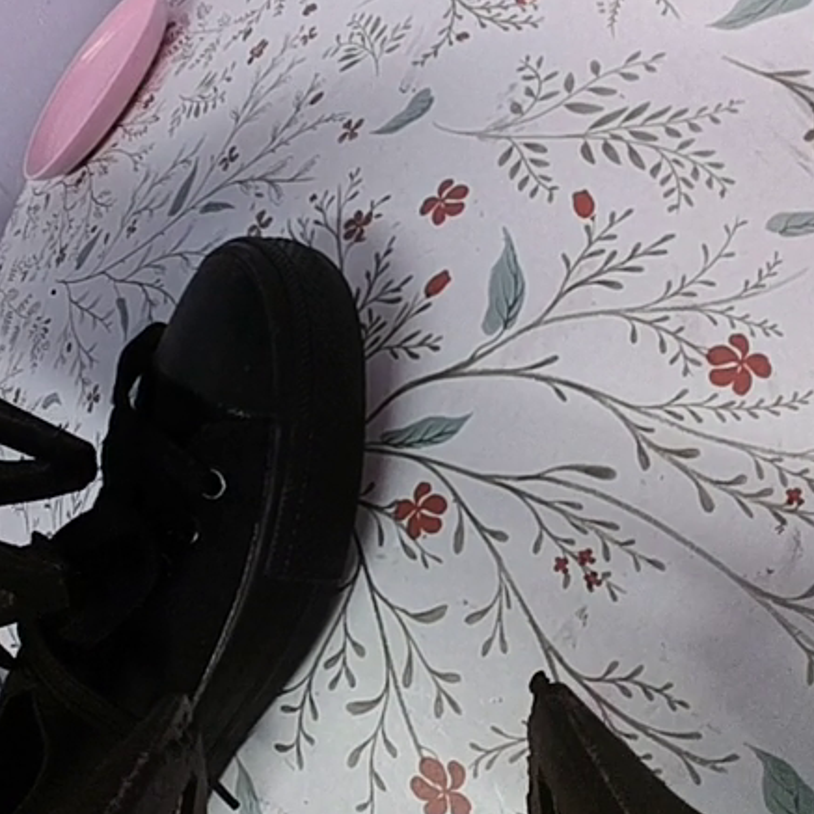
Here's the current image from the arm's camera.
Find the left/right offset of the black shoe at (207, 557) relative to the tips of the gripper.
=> 4.1 cm left
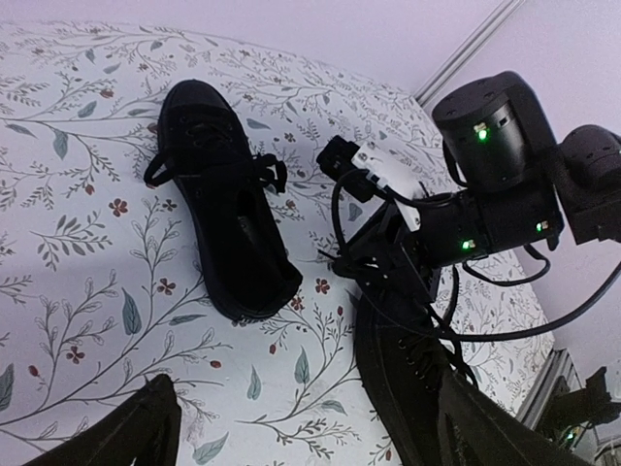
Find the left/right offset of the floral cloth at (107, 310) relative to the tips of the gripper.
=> 14.2 cm left
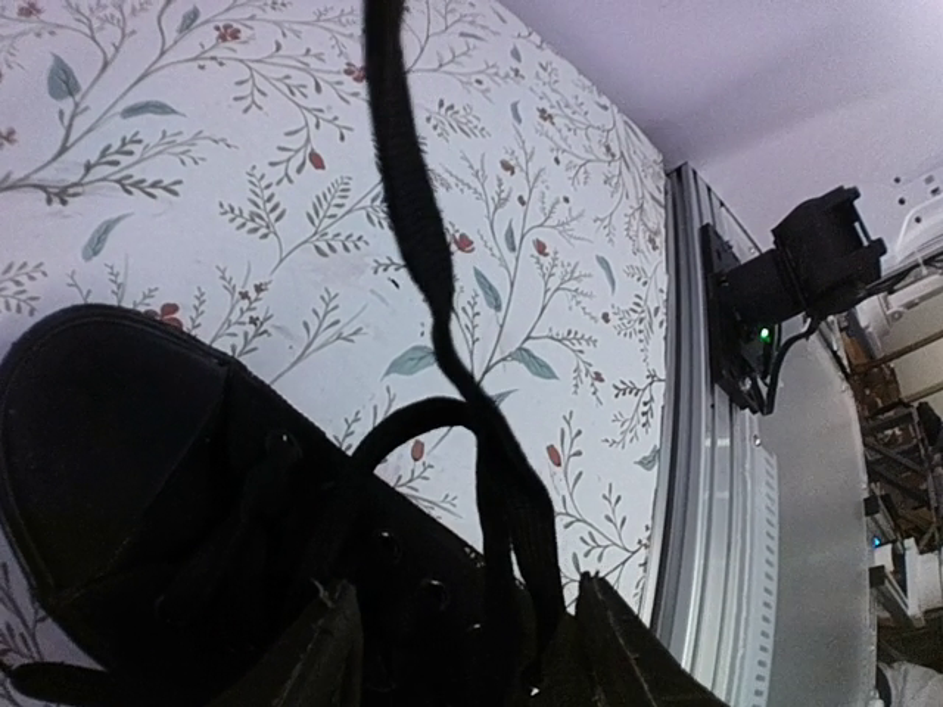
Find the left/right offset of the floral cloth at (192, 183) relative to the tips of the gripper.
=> 10.4 cm left
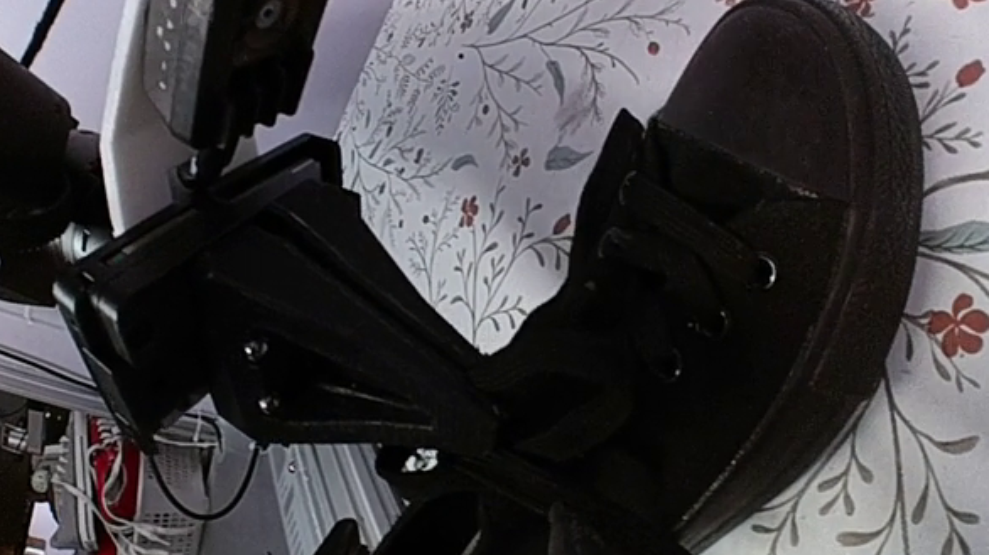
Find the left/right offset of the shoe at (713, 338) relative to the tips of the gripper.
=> 5.9 cm right
